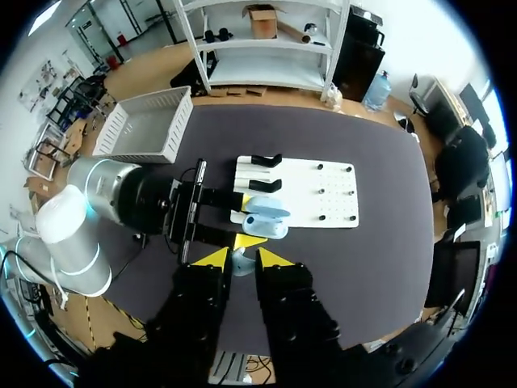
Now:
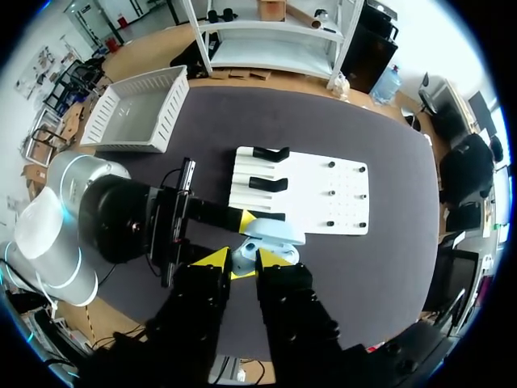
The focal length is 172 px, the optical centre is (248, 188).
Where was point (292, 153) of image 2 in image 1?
[284, 159]
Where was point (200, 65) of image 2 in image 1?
[199, 83]
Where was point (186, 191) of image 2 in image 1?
[200, 182]
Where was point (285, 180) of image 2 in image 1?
[279, 181]
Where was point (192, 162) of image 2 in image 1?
[204, 162]
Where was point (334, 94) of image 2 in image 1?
[327, 106]
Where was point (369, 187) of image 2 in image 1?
[357, 185]
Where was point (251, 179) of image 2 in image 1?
[250, 181]
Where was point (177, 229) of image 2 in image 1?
[192, 213]
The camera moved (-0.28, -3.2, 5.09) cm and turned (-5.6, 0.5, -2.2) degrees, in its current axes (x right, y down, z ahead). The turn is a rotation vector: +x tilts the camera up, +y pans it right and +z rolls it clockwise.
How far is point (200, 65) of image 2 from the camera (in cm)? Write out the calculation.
Match in image 1: (199, 83)
Lens distortion: too large to triangulate
Estimated depth ≈ 122.6 cm
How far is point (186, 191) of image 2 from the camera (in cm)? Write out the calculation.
Match in image 1: (200, 182)
Lens distortion: small
With the camera's turn undone = (200, 182) rotated by (5.6, -0.5, 2.2) degrees = (199, 163)
Shift in y = 163 − 191 = -28 px
Pixels from centre = 163 − 188 = -25 px
Depth = (focal length × move down − pixels from centre × move ahead) ÷ shift = (172 × (-3.2) − (-25) × 5.09) ÷ (-28) = (-550.4 − (-127.25)) ÷ (-28) = -423.15 ÷ (-28) = 15.1 cm
